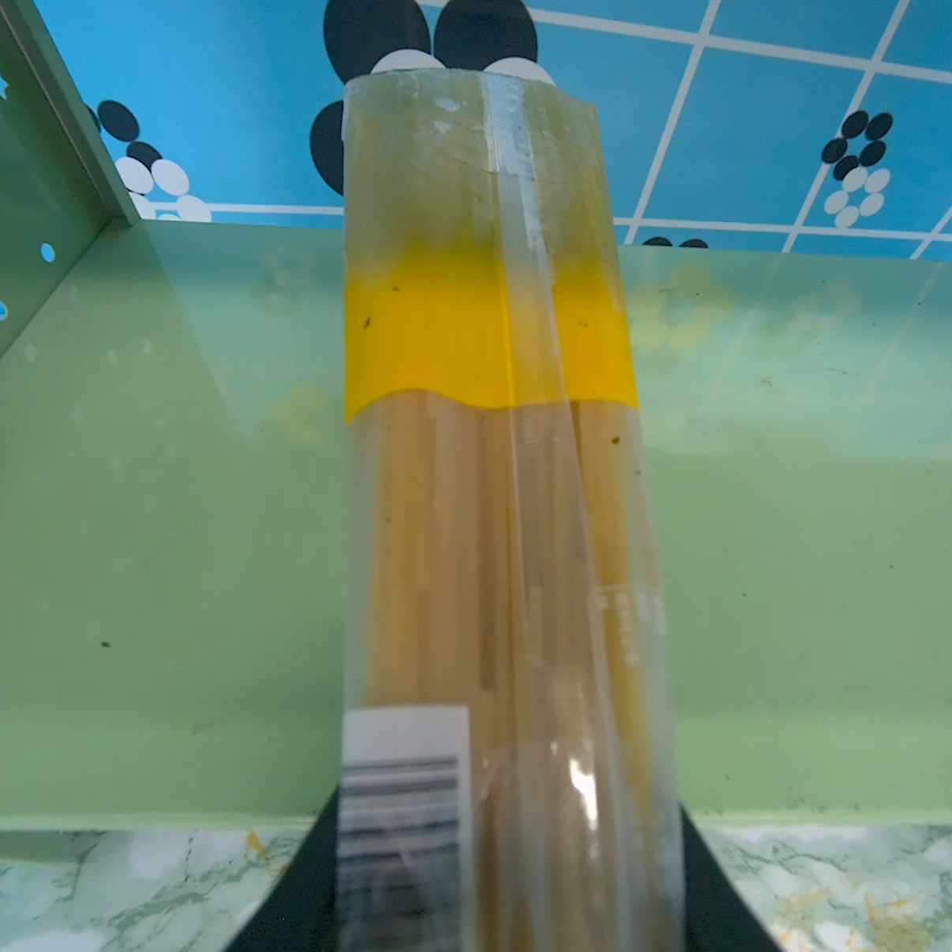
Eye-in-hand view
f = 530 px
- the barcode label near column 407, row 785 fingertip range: 0.037 m
